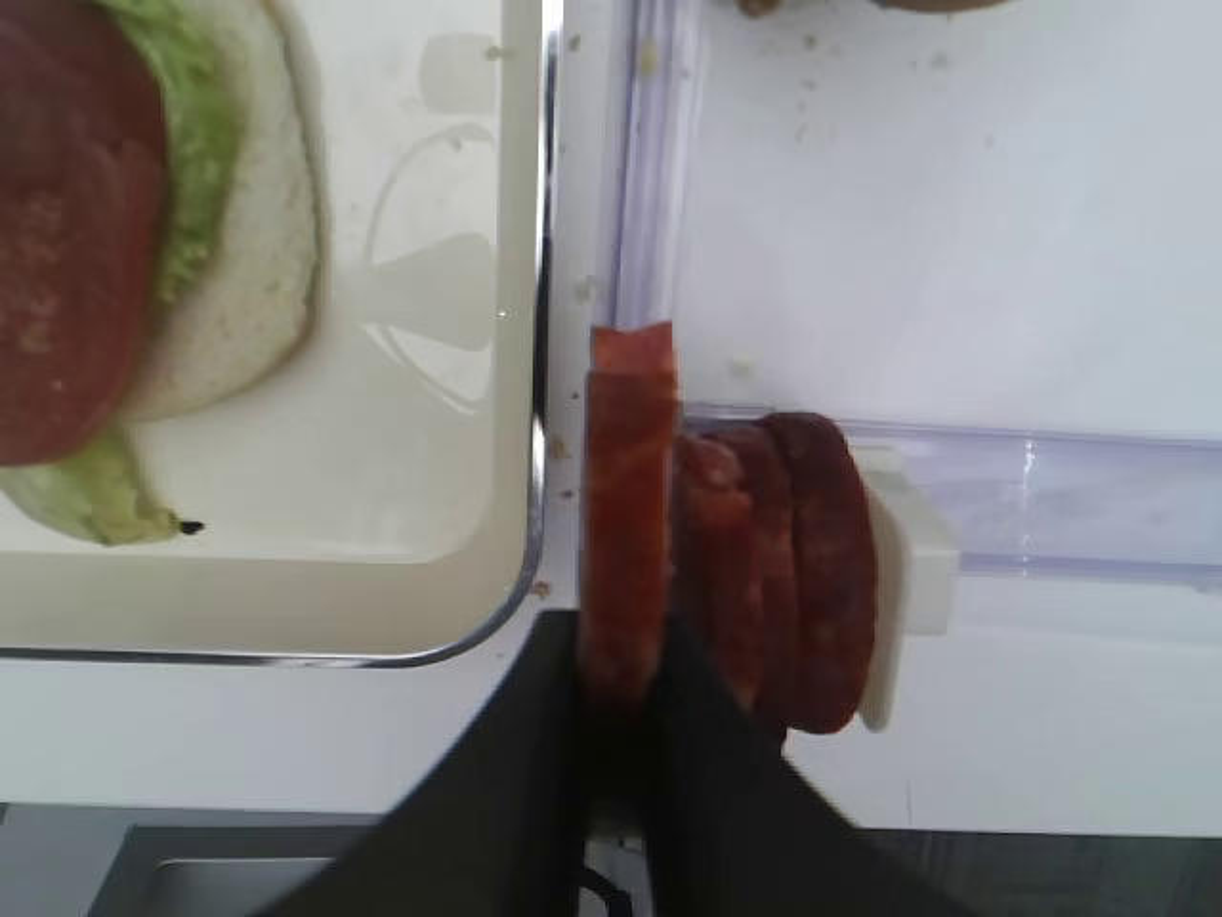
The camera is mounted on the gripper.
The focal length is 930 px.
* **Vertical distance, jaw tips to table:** 8.7 cm
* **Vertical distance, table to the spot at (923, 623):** 4.5 cm
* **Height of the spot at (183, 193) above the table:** 2.2 cm
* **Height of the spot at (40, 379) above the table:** 3.0 cm
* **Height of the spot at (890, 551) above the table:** 4.4 cm
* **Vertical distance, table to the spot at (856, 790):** 0.0 cm
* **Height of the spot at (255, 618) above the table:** 1.6 cm
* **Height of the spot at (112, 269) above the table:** 3.1 cm
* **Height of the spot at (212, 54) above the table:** 1.9 cm
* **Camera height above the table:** 18.7 cm
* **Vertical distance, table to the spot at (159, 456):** 0.0 cm
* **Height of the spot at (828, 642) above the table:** 5.8 cm
